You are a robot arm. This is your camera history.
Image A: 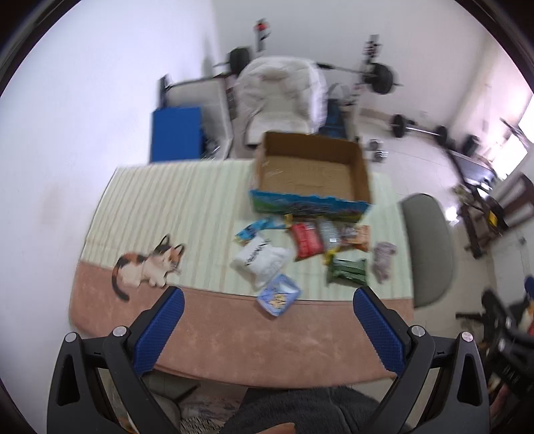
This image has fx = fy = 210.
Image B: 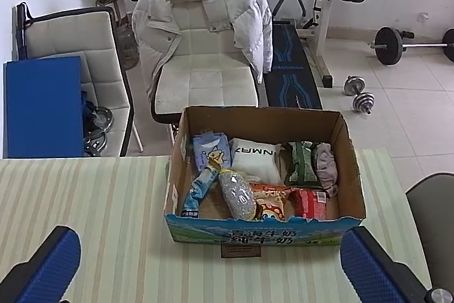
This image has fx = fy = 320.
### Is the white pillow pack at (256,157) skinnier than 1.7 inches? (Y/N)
N.

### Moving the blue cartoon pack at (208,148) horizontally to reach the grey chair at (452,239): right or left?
Right.

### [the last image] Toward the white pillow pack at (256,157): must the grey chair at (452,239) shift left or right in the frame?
Left.

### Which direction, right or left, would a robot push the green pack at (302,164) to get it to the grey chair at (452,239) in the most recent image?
Right.

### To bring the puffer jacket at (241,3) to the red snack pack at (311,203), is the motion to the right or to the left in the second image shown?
Right.

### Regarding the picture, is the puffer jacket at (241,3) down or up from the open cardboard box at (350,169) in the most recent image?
Up.

